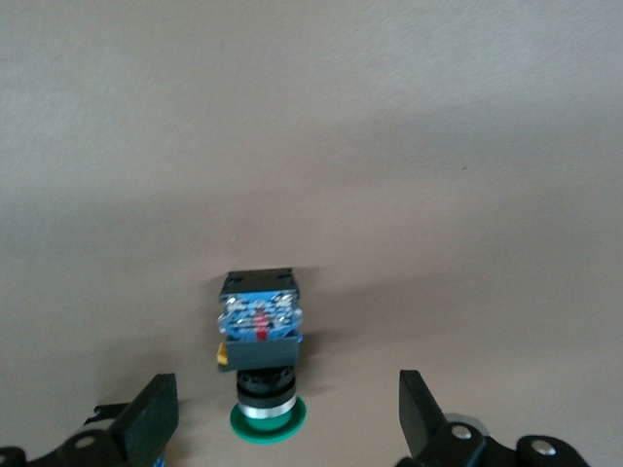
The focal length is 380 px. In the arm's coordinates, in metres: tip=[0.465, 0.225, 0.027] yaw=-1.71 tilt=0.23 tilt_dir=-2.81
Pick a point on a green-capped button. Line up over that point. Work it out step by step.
Green-capped button: pixel (261, 380)
Going straight down, the gripper lands at: (289, 367)
Gap right in the image ≈ -0.013 m
Gap up in the image ≈ -0.007 m
Image right, in the arm's axes = (cos(yaw), sin(yaw)) = (cos(-1.71), sin(-1.71)) = (-0.139, -0.990)
Image up, in the arm's axes = (-sin(yaw), cos(yaw)) = (0.990, -0.139)
Move = gap right × image right + gap up × image up = -0.013 × (-0.139, -0.990) + (-0.007) × (0.990, -0.139) = (-0.005, 0.014) m
Goal = tip + move = (0.465, 0.225) + (-0.005, 0.014) = (0.460, 0.239) m
Distance to move = √((-0.005)² + 0.014²) = 0.015 m
Lined up before the move (within 0.02 m)? 0.015 < 0.02, so yes
